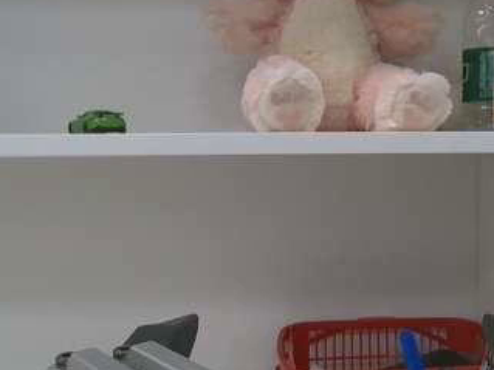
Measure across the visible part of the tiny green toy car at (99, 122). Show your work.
Real span ~ 6.0 cm
Endpoints: (68, 122), (126, 122)
Apparent span = 126 - 68 = 58 px
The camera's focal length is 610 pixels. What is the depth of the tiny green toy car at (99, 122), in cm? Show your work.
Depth = focal length * real span / apparent span = 610 * 6.0 / 58 = 63.1 cm
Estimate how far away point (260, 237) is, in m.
0.759
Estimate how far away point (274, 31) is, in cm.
64.1
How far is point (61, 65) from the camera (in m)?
0.727
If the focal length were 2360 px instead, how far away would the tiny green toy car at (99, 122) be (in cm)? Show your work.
Depth = focal length * real span / apparent span = 2360 * 6.0 / 58 = 244.1 cm
